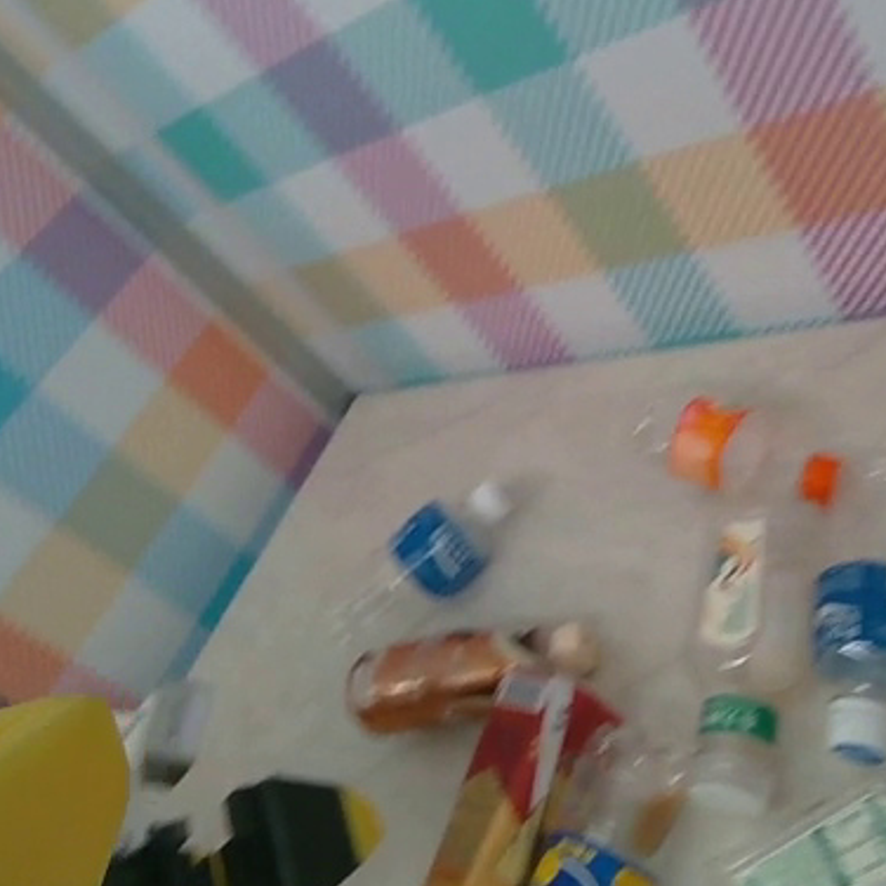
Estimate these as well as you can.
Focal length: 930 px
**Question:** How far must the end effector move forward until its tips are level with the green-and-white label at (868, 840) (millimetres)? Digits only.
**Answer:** 192

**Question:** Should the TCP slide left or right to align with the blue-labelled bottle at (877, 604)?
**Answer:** right

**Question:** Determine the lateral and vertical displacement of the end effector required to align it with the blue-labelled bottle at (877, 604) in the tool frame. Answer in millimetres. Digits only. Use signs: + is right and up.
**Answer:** [+148, -219]

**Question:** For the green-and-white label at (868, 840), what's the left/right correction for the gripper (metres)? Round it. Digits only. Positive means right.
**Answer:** +0.12

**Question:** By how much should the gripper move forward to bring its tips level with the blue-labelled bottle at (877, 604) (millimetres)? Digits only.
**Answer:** 289

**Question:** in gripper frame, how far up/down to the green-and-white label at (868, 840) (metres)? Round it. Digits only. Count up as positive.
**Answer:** -0.26

